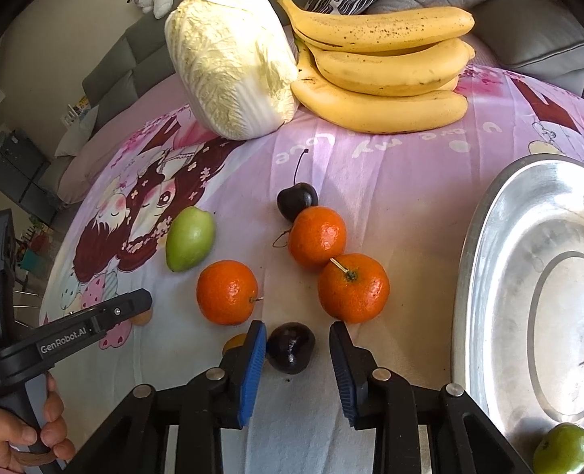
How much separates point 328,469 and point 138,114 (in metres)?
1.070

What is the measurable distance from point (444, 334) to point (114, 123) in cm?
145.3

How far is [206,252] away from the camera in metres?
0.186

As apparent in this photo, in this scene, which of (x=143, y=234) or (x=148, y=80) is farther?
(x=148, y=80)

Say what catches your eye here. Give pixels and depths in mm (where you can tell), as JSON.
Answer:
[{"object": "steel tray", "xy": [488, 260], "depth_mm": 99}, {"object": "green round fruit", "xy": [562, 454]}, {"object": "dark plum", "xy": [290, 348], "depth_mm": 111}]

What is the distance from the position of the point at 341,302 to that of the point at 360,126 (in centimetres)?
15.5

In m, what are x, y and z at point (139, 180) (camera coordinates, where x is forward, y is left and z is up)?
(0.303, 0.218, 0.088)

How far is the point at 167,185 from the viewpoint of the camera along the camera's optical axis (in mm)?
271

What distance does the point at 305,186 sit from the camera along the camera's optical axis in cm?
16.2

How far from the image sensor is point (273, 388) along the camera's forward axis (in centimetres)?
11.9

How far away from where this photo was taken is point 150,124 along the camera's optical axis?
0.473 m

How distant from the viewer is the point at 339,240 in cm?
13.3

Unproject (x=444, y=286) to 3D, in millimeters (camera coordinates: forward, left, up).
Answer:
(116, -84, -25)

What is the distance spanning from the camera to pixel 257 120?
21.7 cm

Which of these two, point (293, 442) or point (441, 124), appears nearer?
point (293, 442)

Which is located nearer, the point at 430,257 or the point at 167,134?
the point at 430,257

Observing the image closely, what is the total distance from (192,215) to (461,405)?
0.198 m

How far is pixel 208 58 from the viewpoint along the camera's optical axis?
0.149 meters
